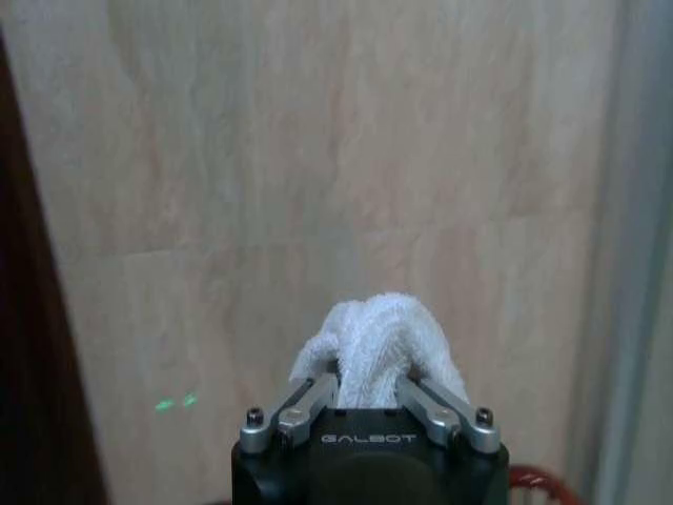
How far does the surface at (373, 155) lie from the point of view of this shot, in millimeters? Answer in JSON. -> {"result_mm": 350}
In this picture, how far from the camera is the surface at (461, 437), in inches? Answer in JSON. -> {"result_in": 5.1}
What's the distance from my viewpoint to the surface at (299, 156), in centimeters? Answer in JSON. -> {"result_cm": 34.8}
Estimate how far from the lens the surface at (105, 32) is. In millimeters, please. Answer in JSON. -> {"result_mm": 319}
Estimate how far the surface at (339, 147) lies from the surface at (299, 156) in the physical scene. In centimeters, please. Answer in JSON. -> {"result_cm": 4.1}
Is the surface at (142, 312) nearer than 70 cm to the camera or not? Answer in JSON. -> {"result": true}
